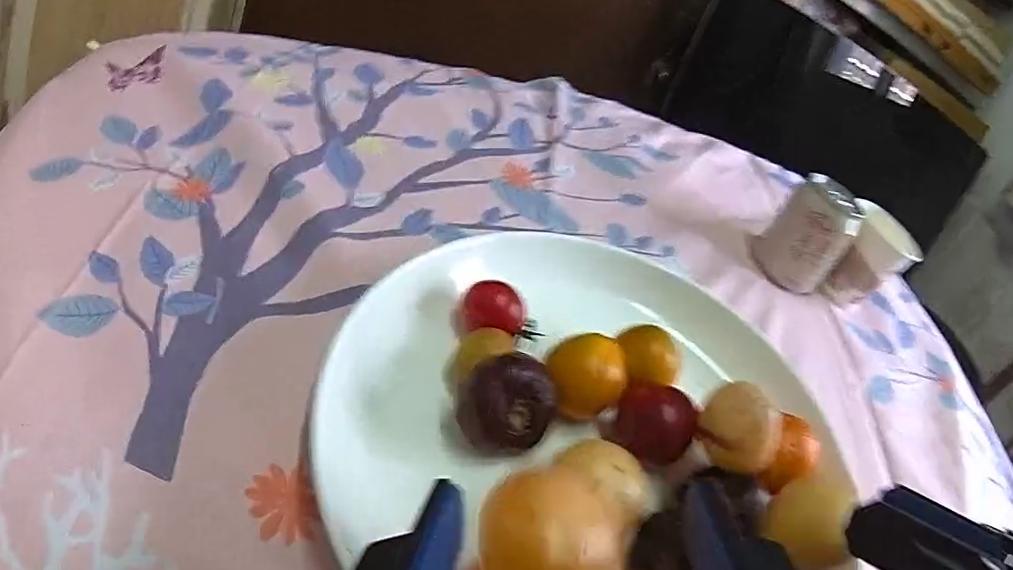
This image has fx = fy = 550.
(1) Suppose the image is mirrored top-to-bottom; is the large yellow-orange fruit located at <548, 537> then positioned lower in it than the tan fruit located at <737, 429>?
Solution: no
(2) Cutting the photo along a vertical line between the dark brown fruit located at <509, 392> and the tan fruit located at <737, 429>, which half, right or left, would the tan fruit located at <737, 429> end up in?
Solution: right
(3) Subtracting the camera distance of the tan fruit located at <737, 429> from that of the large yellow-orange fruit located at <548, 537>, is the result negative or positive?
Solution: negative
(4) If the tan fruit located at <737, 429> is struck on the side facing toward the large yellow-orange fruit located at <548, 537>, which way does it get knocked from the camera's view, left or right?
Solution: right
